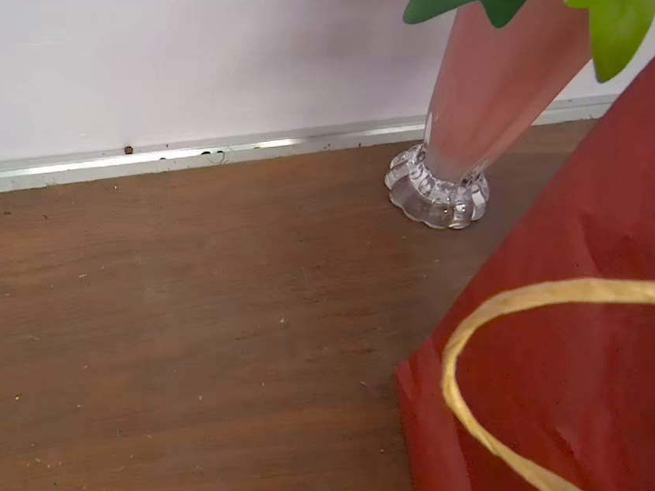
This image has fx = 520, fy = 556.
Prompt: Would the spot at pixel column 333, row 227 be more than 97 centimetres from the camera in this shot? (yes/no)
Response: No

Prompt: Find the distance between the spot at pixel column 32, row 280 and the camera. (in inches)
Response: 14.7 inches

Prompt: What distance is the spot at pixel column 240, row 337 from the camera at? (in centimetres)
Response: 39.0 centimetres

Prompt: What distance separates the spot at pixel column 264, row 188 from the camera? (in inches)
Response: 19.2 inches

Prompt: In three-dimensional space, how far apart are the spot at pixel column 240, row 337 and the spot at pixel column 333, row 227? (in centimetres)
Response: 13.7 centimetres

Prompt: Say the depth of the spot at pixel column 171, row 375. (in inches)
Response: 14.0 inches

